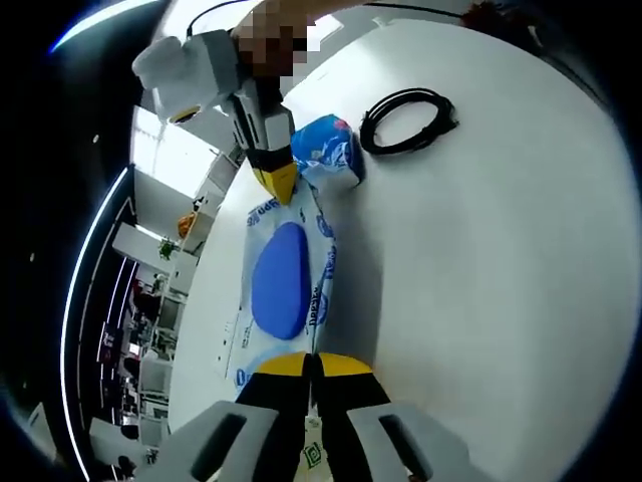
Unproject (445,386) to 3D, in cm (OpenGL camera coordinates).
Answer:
(7.9, -8.2, -9.5)

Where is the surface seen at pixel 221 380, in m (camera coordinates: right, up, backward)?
(-0.170, -0.220, -0.295)

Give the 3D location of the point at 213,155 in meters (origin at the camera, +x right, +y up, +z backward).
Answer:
(-1.922, 1.797, -3.232)

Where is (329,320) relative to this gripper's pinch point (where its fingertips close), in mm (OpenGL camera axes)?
(13, -11, -64)

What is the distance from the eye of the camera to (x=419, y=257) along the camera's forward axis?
0.149m

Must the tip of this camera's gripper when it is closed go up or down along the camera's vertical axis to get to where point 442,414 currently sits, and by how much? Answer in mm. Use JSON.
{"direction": "down", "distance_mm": 49}

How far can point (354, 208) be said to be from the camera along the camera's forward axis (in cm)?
22.8

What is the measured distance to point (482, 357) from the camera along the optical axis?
0.087 m

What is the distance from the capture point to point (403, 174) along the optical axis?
193mm

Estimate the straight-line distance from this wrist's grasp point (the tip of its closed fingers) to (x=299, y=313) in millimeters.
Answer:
32

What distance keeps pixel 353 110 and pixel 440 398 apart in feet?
1.451

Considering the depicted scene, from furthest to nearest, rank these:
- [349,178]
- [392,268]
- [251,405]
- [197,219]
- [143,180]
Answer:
[143,180] → [197,219] → [349,178] → [392,268] → [251,405]

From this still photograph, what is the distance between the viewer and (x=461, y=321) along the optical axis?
10.7 centimetres

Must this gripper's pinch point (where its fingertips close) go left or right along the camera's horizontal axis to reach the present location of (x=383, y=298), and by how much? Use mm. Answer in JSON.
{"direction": "right", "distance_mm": 54}

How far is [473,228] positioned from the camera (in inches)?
4.81

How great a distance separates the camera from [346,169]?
0.222 metres

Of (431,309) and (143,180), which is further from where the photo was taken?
(143,180)

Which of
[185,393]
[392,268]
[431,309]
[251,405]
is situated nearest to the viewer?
[251,405]

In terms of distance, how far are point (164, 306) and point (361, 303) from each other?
2.653m

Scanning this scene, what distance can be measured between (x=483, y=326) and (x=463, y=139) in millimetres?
170

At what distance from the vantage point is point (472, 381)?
8.4cm

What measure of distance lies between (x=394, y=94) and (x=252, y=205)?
1.397ft

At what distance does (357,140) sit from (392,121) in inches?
2.47

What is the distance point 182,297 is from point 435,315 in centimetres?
271.0

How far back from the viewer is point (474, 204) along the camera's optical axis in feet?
0.414

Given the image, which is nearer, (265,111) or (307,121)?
(265,111)

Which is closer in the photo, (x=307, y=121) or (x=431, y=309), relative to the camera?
(x=431, y=309)
